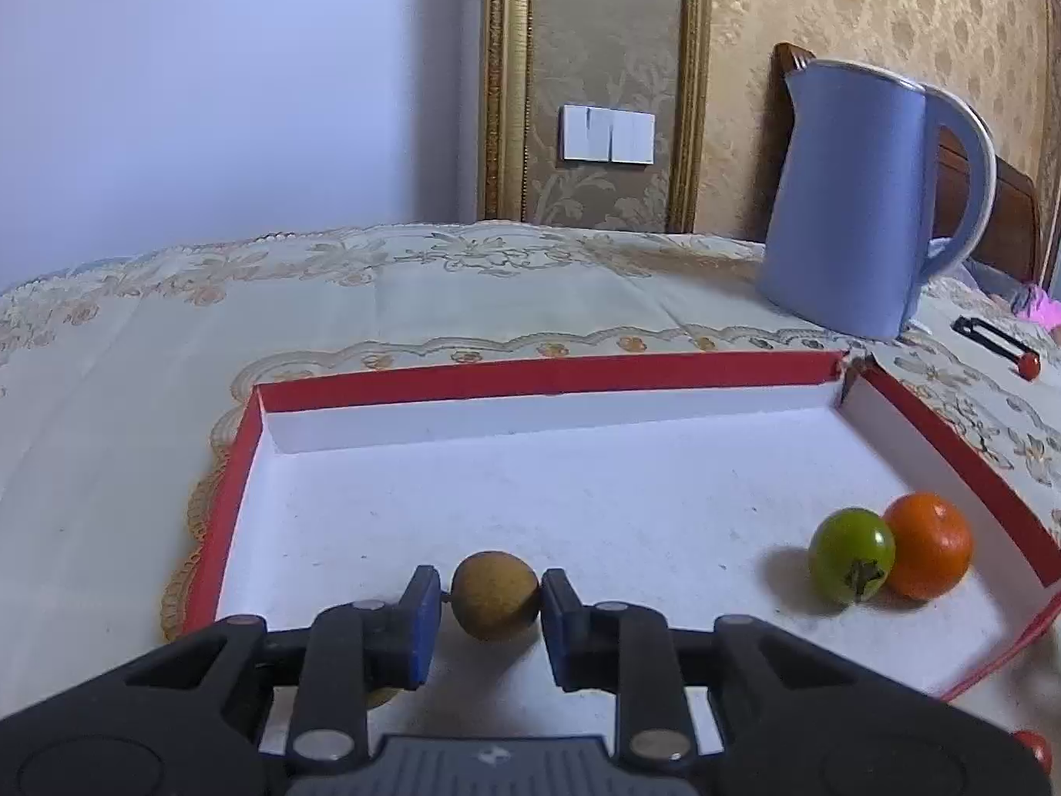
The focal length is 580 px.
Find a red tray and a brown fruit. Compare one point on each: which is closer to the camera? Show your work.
Red tray: at (548, 374), depth ≈ 25.3 cm
Brown fruit: at (495, 595), depth ≈ 14.3 cm
Comparison: 14.3 < 25.3
Answer: brown fruit
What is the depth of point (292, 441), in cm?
24.0
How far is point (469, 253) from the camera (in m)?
0.498
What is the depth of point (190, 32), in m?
0.592
